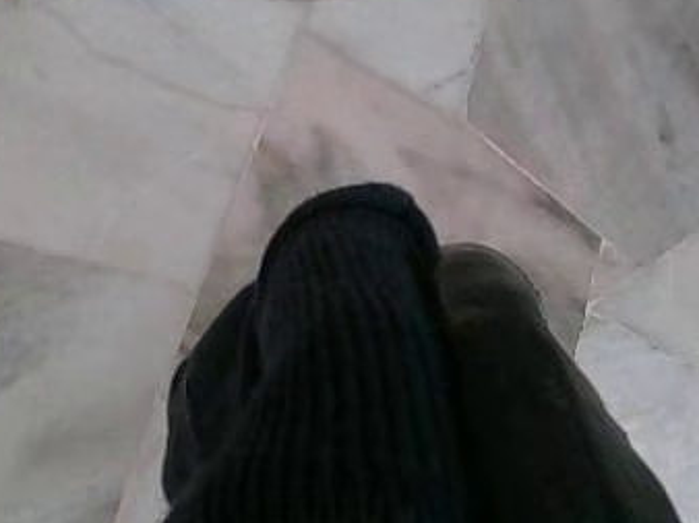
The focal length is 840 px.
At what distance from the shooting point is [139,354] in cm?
69.9

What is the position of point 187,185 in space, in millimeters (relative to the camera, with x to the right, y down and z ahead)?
(-149, -71, 749)

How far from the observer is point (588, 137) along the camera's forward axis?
29.67 inches

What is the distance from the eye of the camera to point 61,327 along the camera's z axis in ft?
2.322

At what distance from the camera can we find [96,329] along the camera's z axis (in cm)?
70.7

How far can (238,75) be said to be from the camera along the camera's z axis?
78.6 cm

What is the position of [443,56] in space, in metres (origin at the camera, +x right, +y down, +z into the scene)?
(0.087, -0.193, 0.784)

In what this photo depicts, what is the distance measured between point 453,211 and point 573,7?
23.9cm

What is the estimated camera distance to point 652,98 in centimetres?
76.3

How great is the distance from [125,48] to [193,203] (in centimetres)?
18.7

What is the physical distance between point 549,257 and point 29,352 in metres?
0.452

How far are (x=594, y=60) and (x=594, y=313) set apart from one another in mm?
239

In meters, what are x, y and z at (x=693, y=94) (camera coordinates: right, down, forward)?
(0.305, -0.150, 0.764)

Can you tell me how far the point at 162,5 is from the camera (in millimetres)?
815

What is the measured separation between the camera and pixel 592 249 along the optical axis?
28.41 inches

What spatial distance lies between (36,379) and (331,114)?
354mm

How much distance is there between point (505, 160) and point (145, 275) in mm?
334

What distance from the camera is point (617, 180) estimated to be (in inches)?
29.13
